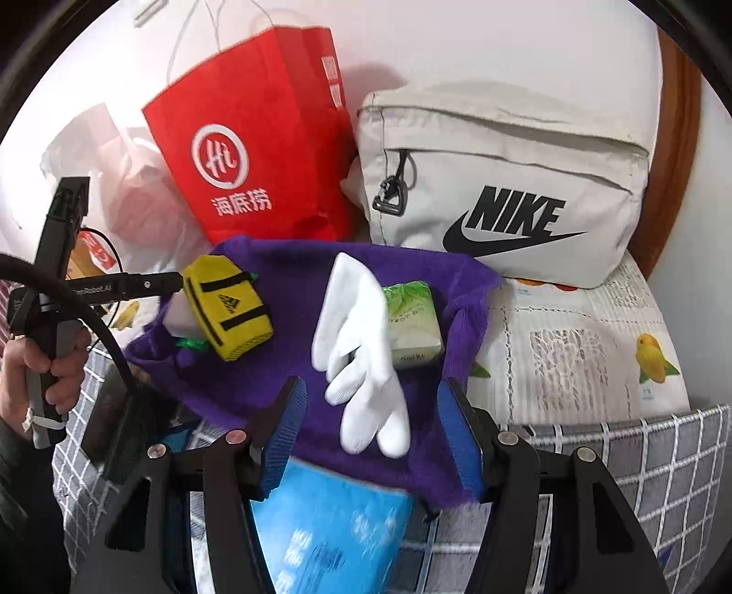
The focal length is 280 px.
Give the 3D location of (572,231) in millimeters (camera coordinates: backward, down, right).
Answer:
(-211, -76, 191)

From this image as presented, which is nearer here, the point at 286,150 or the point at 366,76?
the point at 286,150

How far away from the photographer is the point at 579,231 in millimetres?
208

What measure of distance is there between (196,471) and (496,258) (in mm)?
274

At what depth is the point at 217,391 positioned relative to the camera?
235 millimetres

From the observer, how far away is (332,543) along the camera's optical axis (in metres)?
0.106

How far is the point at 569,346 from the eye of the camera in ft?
0.703

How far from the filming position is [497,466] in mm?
66

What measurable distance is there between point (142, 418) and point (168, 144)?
32.0 centimetres

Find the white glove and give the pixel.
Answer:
(362, 338)

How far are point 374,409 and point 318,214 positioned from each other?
217 millimetres

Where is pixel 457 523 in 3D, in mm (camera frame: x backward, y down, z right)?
(-143, 143, 58)

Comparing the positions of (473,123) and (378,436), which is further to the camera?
(473,123)

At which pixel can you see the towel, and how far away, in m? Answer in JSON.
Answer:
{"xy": [284, 261], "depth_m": 0.324}

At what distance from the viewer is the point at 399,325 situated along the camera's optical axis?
0.225 meters

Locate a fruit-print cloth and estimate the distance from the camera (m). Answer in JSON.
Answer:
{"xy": [572, 347], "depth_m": 0.212}

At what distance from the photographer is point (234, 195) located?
28.8cm

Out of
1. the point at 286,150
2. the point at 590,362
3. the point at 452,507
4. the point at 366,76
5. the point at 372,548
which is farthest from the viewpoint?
the point at 366,76

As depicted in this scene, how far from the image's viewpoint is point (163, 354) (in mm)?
262

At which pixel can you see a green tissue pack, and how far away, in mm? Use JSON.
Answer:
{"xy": [412, 320], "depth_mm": 224}

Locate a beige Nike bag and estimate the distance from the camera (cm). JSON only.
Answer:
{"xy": [503, 183], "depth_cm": 21.0}

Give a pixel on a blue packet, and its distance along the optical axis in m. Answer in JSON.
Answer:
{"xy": [330, 526], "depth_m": 0.112}

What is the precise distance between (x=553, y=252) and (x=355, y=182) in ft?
0.731
